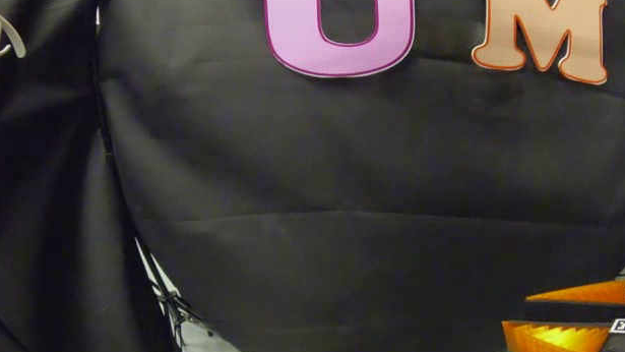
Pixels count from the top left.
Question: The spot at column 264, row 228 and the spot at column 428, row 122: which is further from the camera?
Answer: The spot at column 264, row 228.

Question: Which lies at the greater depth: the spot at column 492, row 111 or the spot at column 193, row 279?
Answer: The spot at column 193, row 279.

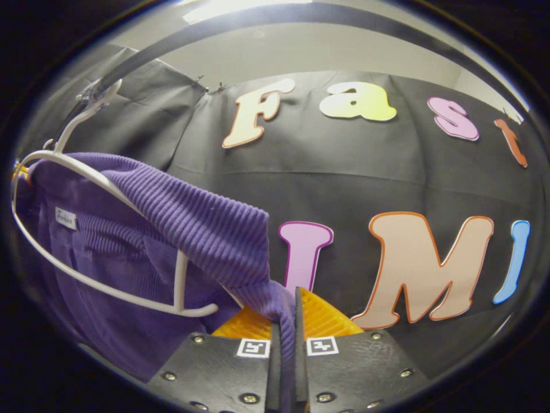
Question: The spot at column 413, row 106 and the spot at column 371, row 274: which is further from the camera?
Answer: The spot at column 413, row 106.

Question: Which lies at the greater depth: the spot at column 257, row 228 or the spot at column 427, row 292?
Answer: The spot at column 427, row 292.

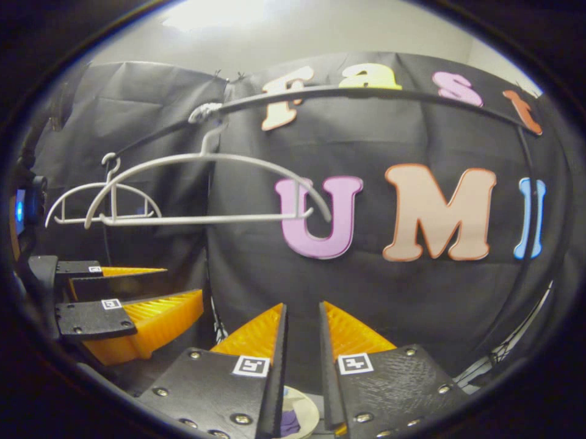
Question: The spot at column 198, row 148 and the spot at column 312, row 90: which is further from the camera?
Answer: The spot at column 198, row 148.

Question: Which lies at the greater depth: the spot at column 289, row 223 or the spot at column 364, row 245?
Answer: The spot at column 289, row 223.

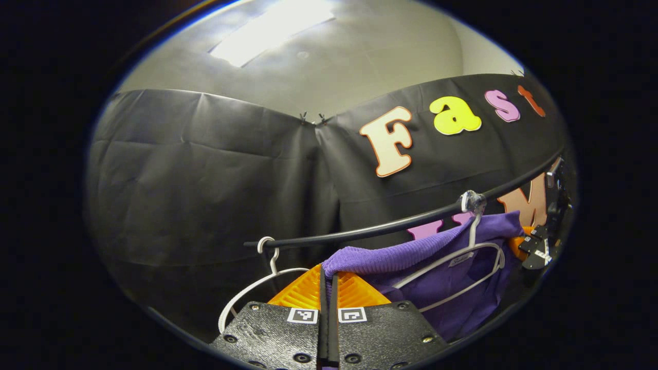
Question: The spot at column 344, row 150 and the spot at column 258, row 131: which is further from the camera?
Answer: The spot at column 344, row 150.

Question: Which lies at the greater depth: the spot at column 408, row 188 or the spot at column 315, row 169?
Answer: The spot at column 315, row 169.

